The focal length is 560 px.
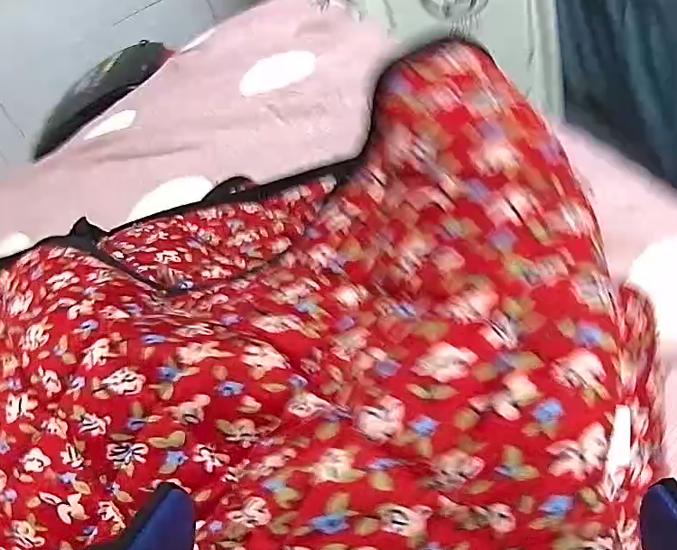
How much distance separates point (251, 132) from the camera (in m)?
0.479

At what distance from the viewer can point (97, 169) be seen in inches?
21.16

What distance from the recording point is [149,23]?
118.7cm

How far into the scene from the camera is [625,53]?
1057 mm

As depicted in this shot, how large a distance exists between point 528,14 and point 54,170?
768 millimetres

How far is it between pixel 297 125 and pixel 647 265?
30.9 centimetres

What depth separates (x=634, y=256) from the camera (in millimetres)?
255

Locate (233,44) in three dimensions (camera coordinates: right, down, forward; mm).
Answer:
(-128, -267, 600)

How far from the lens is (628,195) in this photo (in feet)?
0.923

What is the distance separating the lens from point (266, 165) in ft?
1.444

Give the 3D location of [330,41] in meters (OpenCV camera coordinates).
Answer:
(-0.014, -0.240, 0.538)

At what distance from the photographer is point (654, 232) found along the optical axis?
0.858 feet

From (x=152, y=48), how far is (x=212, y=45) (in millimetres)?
601

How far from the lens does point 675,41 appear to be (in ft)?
2.930

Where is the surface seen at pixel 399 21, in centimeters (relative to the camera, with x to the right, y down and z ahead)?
(8.3, -39.6, 79.8)

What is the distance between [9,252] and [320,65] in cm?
36.8
